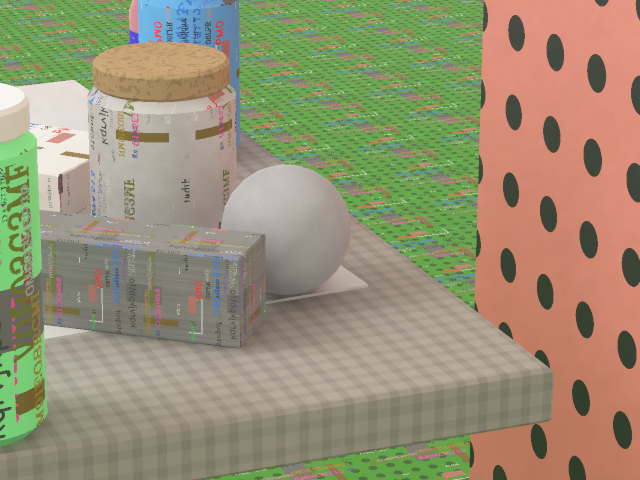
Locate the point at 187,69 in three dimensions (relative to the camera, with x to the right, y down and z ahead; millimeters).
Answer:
(-70, -90, 1172)

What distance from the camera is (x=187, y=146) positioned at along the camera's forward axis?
3.846 feet

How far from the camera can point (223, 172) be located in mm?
1194

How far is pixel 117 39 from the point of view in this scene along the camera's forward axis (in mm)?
4634

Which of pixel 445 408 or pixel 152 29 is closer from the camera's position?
pixel 445 408

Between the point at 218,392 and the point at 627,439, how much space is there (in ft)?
1.689

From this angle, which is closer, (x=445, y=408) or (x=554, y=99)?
(x=445, y=408)

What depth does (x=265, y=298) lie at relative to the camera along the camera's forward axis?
1.100 m

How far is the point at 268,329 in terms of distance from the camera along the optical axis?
3.598ft

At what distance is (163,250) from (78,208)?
206 mm

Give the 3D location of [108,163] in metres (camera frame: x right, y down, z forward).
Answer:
(-0.113, -0.041, 1.183)

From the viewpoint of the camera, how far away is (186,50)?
1.210m

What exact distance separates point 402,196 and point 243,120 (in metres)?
0.521

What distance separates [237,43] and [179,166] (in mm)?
188

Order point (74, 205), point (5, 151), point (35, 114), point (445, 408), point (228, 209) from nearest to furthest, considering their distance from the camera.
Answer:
point (5, 151) → point (445, 408) → point (228, 209) → point (74, 205) → point (35, 114)

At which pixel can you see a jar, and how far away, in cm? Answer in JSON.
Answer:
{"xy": [162, 134], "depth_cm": 116.7}

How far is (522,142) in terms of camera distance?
1.558m

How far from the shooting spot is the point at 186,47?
1216 mm
